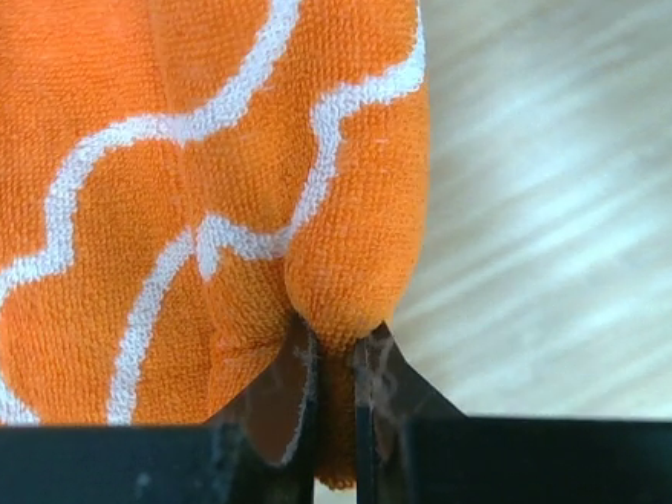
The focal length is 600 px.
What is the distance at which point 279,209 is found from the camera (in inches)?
4.95

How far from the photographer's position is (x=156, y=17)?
128 millimetres

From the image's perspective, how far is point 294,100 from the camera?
0.120 meters

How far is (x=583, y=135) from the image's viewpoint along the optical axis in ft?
0.499

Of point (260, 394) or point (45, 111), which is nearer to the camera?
point (260, 394)

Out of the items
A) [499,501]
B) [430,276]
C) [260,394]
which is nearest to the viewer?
[499,501]

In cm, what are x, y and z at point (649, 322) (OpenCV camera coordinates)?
(8.6, 1.9, 16.1)

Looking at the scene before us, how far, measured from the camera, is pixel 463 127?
0.502ft

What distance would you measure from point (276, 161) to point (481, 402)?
92mm

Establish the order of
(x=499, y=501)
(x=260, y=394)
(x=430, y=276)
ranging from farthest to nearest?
(x=430, y=276), (x=260, y=394), (x=499, y=501)

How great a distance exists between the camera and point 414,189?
4.71 inches

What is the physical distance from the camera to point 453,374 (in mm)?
167

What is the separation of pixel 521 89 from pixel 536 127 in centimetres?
1.0

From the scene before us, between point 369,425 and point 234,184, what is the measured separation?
0.212 ft

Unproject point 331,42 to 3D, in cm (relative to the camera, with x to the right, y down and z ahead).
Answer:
(-0.1, -4.0, 11.4)

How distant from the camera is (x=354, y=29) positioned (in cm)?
11.3

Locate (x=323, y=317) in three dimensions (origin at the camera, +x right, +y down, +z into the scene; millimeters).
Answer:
(-2, 13, 118)

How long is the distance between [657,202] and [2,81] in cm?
16.4

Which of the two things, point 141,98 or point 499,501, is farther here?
point 141,98

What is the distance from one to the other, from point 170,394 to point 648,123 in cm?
13.8

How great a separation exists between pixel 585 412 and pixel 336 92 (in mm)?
117

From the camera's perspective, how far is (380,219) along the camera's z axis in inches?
4.55

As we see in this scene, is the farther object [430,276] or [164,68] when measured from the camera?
[430,276]
